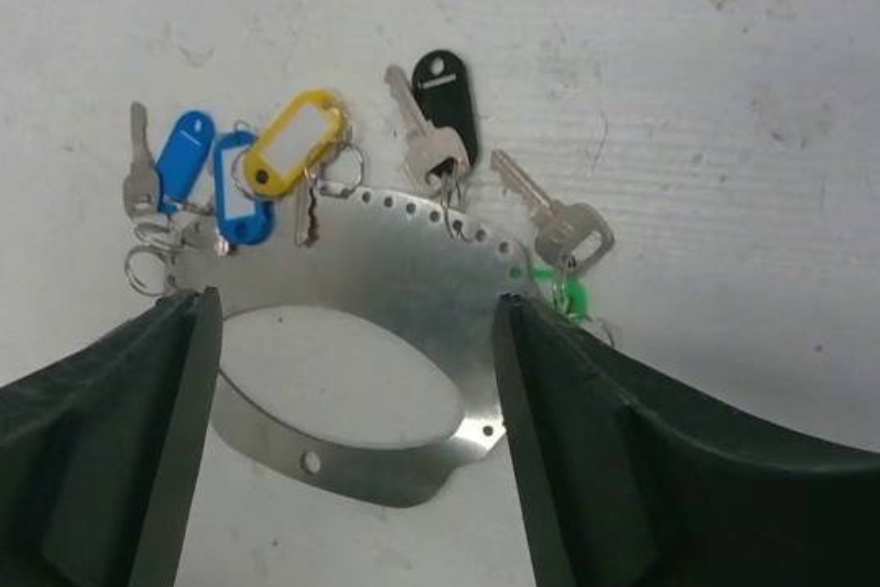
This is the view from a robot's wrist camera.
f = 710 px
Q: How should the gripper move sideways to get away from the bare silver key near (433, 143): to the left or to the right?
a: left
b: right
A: a
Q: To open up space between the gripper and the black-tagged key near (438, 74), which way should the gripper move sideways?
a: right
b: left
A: b
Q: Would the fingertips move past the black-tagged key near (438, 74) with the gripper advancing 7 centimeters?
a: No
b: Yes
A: a
